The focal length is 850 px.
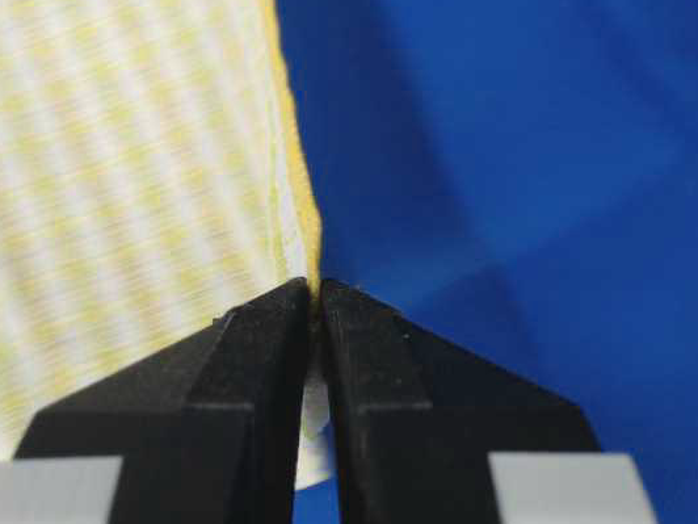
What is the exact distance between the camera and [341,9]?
0.810 ft

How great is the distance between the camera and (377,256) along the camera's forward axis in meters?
0.225

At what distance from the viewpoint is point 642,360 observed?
8.45 inches

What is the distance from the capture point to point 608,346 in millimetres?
216

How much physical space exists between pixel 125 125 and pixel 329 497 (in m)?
0.110

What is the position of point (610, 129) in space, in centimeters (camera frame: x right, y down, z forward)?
(7.2, -3.7, 23.9)

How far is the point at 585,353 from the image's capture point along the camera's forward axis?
216 millimetres

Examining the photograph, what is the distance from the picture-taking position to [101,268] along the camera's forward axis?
0.700ft

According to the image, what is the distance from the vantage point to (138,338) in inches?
8.22

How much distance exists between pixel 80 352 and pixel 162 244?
3.3 centimetres

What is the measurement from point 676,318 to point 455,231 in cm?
5.9

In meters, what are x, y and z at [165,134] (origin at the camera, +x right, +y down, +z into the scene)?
(-0.048, -0.033, 0.223)

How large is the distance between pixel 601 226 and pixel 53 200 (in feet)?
0.471

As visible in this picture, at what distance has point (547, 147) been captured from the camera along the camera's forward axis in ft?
0.776

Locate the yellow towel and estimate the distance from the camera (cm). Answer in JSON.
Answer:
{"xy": [80, 180], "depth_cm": 22.1}
